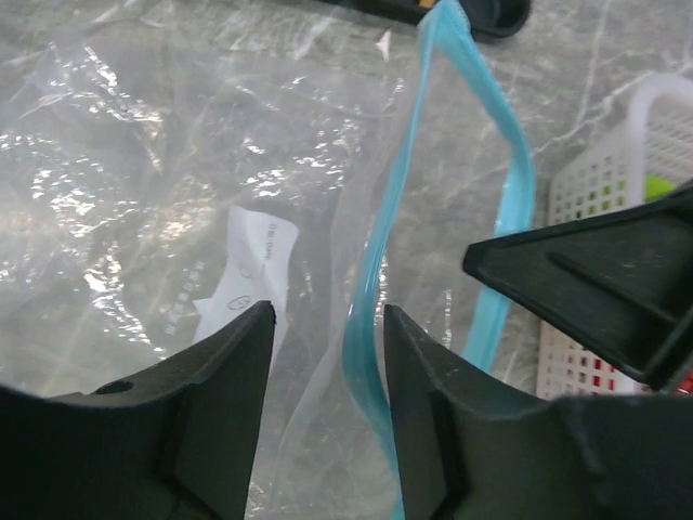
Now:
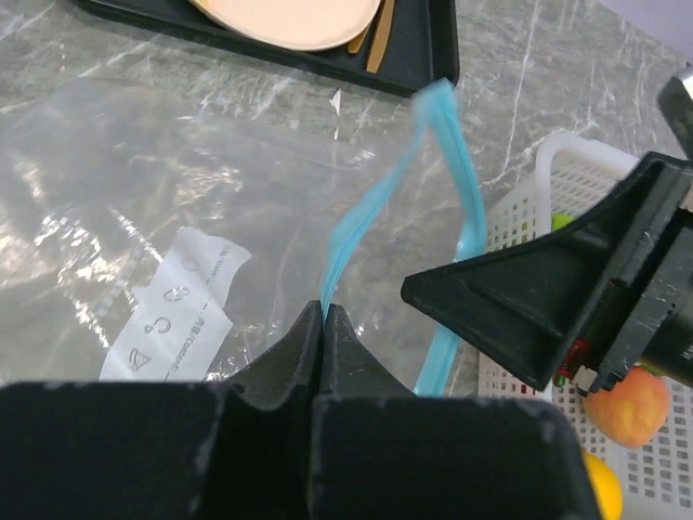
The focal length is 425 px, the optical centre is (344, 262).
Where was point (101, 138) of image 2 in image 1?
[121, 91]
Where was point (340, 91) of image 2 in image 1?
[389, 32]
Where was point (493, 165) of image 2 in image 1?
[565, 117]
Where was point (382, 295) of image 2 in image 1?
[433, 267]
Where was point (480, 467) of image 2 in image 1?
on the gripper
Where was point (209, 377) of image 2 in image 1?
hidden
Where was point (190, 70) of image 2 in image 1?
[217, 11]
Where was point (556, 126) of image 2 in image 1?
[643, 69]
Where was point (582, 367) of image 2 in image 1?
moved
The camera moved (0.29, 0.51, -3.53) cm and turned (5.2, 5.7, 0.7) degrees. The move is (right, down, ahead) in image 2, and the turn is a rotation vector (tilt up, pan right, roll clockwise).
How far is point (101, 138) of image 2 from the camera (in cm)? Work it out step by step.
In image 1: (121, 91)
Lens distortion: small
Without the rotation = (121, 91) rotated by (-5.2, -5.7, -0.7) degrees = (70, 129)
Shift in x = 70 − 101 = -31 px
Pixels from centre = 70 − 344 = -274 px
Depth = (focal length × move right − pixels from centre × move ahead) ÷ shift = (425 × 0.29 − (-274) × (-3.53)) ÷ (-31) = (123.25 − 967.22) ÷ (-31) = -843.97 ÷ (-31) = 27.2 cm
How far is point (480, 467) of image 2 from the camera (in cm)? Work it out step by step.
In image 1: it moves with the camera, so can't triangulate
Estimated depth ≈ 3.0 cm
